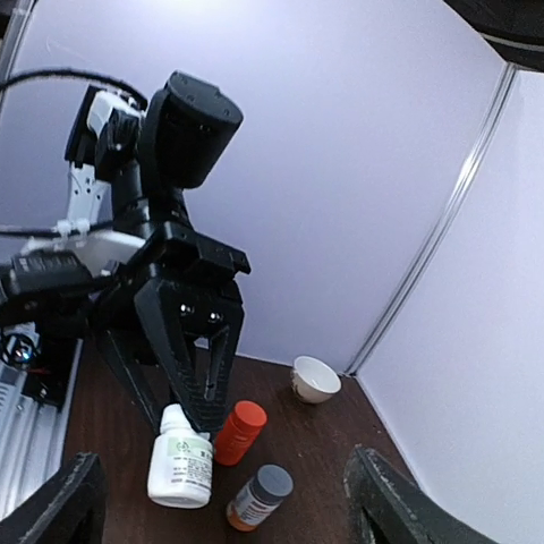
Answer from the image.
Horizontally, is the white bottle on the left of the gripper? (yes/no)
yes
Is the white cap @ 172,418 situated within 9 inches of the tips of the gripper's fingers, straight-line? (yes/no)
yes
